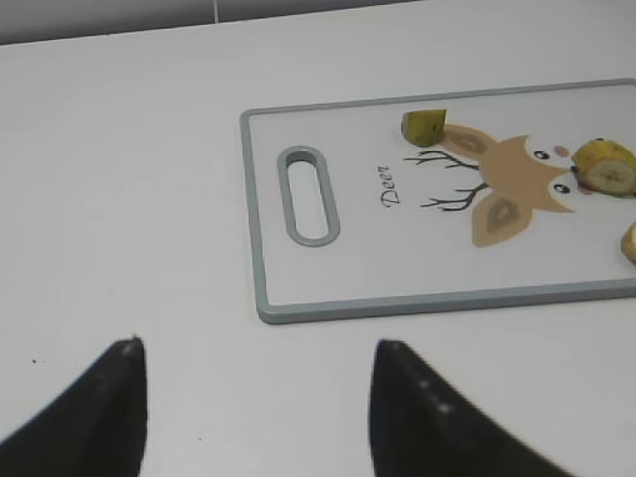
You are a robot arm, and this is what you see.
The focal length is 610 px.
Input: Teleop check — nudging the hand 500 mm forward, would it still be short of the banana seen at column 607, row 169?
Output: nope
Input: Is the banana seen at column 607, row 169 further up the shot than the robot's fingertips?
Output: yep
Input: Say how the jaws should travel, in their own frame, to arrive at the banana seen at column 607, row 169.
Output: 262 mm right, 50 mm down, 341 mm forward
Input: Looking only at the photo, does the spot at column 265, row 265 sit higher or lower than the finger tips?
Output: higher
